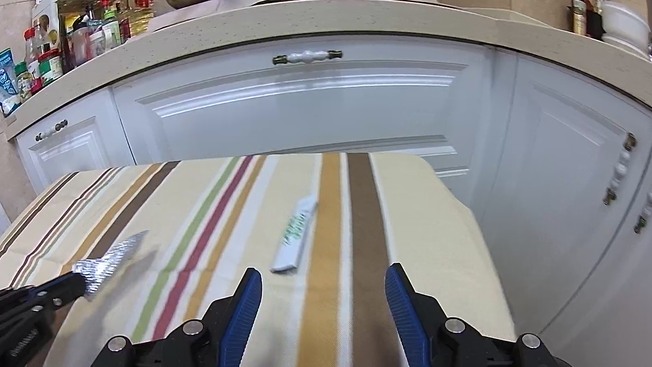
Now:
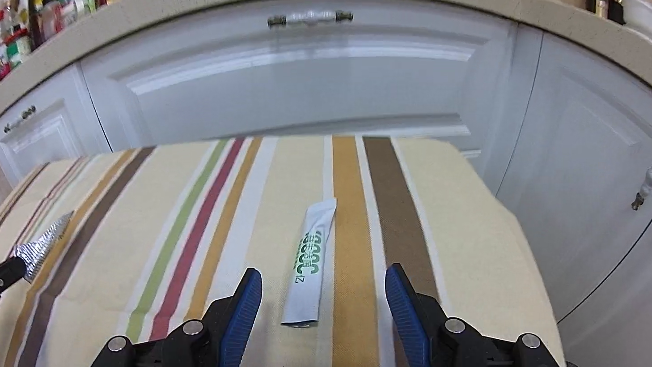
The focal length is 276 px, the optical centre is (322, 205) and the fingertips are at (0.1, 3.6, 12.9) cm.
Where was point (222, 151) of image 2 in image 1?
[233, 166]
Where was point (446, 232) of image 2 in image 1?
[410, 236]
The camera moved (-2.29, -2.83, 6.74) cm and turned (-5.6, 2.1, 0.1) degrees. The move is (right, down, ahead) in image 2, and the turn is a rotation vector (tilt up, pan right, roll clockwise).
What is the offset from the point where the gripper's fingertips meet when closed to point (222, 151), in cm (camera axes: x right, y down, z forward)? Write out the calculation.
Same point in image 1: (233, 166)
Lens distortion: too large to triangulate
Estimated depth ≈ 27.9 cm
Right of the camera ≈ -10.8 cm
Down from the camera ≈ -5.7 cm
From the fingertips = (right, down, depth) - fingertips = (-10.8, -5.7, 27.9) - (0.1, 3.6, 12.9) = (-10.9, -9.3, 15.0) cm
Is that point where the fingertips would close? no
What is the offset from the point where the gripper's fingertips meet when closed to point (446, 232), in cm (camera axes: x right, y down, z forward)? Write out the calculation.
Same point in image 1: (410, 236)
Lens distortion: too large to triangulate
Estimated depth ≈ 18.3 cm
Right of the camera ≈ 8.9 cm
Down from the camera ≈ 2.0 cm
From the fingertips = (right, down, depth) - fingertips = (8.9, 2.0, 18.3) - (0.1, 3.6, 12.9) = (8.8, -1.6, 5.4) cm
Is that point where the fingertips would close? no
